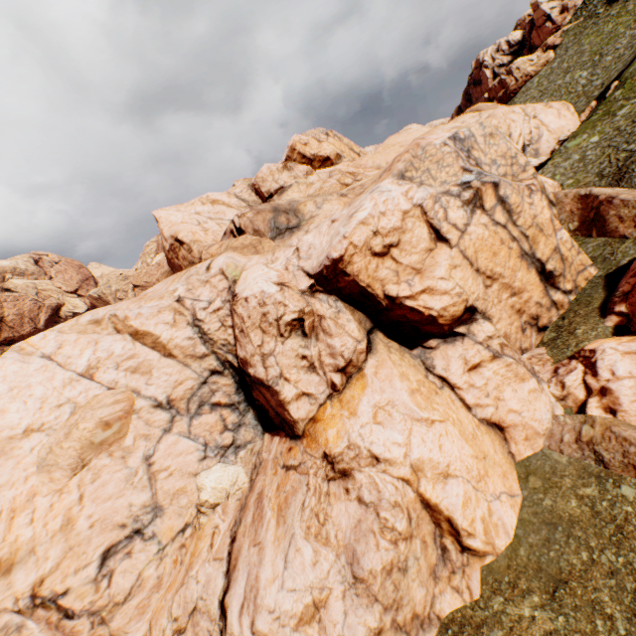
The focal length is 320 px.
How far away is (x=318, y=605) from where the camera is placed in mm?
13297

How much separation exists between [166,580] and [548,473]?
899 inches

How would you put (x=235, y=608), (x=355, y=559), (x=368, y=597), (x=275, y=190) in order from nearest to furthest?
(x=368, y=597) → (x=355, y=559) → (x=235, y=608) → (x=275, y=190)

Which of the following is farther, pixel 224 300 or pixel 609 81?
pixel 609 81

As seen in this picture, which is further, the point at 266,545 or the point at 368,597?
the point at 266,545

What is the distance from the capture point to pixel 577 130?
3572cm

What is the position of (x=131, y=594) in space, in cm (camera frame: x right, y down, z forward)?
(-1133, 1684, 1934)

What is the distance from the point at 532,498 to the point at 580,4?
93247 mm

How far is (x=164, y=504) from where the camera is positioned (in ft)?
71.5

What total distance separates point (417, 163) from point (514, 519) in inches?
839

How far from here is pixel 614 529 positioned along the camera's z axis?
1245 centimetres

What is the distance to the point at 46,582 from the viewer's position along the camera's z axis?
18641 mm

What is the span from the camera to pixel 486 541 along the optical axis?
14109mm

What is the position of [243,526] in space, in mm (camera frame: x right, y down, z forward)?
(-4300, 12091, 18469)

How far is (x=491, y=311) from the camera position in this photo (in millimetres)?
19812

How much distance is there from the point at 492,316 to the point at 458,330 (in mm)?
2406

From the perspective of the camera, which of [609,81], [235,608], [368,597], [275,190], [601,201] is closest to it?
[368,597]

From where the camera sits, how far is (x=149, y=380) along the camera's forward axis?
23.9 metres

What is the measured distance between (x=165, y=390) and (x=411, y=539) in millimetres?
19020

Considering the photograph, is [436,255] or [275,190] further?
[275,190]

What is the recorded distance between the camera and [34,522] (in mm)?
19453

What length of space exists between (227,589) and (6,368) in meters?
21.1

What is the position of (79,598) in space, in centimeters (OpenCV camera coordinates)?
(-1435, 1686, 1909)
